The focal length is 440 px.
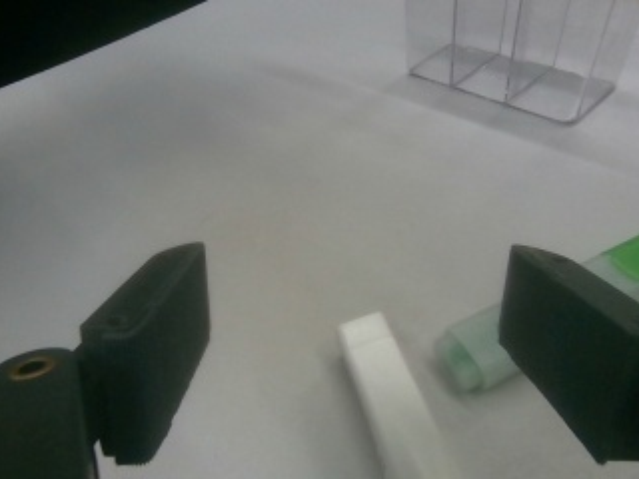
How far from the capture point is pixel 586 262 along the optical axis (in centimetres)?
17.7

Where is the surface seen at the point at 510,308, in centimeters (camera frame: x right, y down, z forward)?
(4.3, 1.5, 9.7)

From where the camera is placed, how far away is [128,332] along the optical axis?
0.063m

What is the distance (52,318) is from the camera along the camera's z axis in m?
0.215

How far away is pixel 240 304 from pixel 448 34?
8.45 inches

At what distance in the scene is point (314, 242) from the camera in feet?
0.735

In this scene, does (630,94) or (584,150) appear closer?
(584,150)

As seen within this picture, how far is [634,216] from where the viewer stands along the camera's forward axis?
8.04 inches

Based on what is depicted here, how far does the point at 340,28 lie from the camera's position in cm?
40.4

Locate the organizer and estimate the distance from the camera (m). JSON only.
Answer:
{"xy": [522, 50], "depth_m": 0.248}

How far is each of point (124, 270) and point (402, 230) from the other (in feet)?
0.485

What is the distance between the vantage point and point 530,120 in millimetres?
266

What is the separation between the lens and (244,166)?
0.278m

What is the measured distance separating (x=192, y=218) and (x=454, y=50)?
0.198 m

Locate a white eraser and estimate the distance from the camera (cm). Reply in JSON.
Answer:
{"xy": [386, 390], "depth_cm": 14.4}

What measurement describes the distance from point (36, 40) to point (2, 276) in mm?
970

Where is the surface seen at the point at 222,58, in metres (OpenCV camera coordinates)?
(-0.089, -0.166, 0.397)

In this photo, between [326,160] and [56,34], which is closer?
[326,160]

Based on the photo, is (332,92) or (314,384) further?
(332,92)
